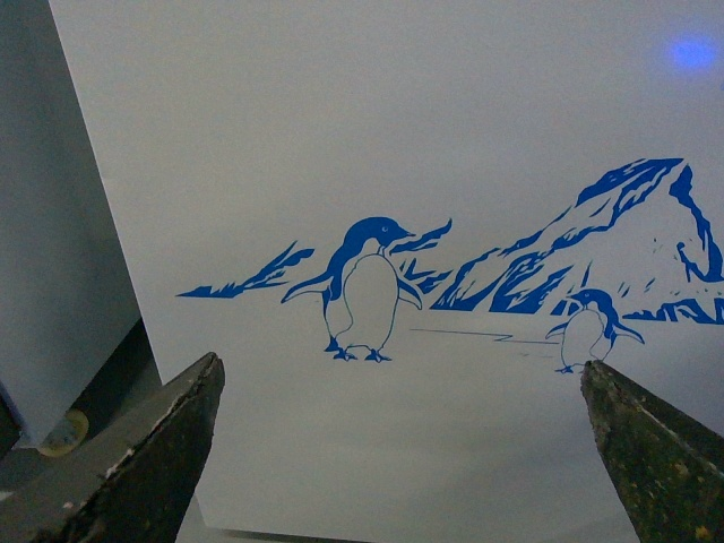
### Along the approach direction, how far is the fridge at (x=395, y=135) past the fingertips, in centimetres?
About 20.0 cm

